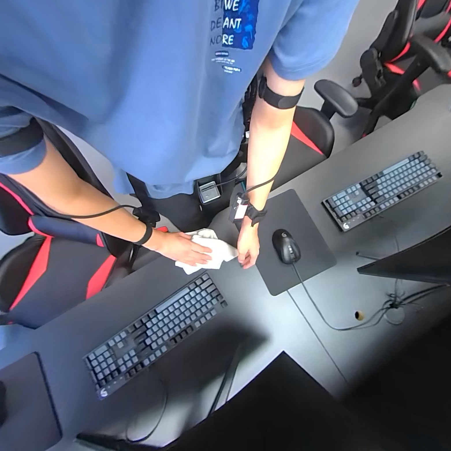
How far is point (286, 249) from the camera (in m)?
0.66
